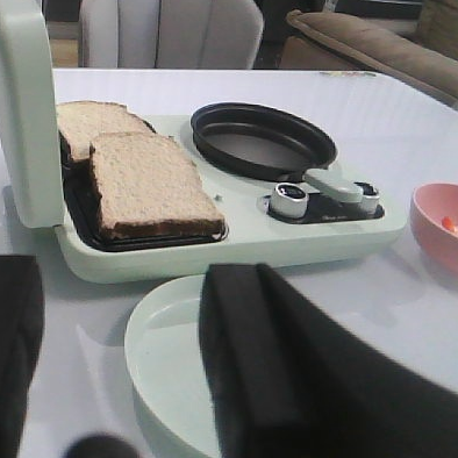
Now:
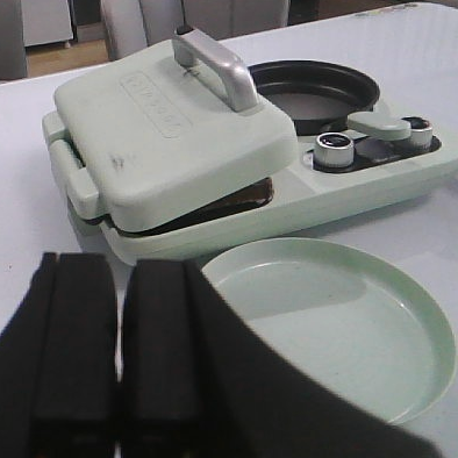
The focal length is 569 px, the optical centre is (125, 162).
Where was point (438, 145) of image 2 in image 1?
[382, 214]
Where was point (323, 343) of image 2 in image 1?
hidden
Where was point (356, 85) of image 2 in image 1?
[317, 143]
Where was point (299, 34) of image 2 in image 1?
[266, 79]
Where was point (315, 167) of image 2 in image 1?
[269, 213]
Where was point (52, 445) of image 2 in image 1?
on the gripper
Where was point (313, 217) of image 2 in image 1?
[259, 261]
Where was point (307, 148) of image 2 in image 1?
[265, 193]
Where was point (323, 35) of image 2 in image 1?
[288, 85]
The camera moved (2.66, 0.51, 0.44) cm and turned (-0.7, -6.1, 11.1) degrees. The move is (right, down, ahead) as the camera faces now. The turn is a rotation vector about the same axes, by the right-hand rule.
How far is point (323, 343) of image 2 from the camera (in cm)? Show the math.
Same point in image 1: hidden, so can't triangulate
Estimated depth ≈ 41.0 cm
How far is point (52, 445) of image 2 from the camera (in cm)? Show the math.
Same point in image 1: it moves with the camera, so can't triangulate
Estimated depth ≈ 7.4 cm
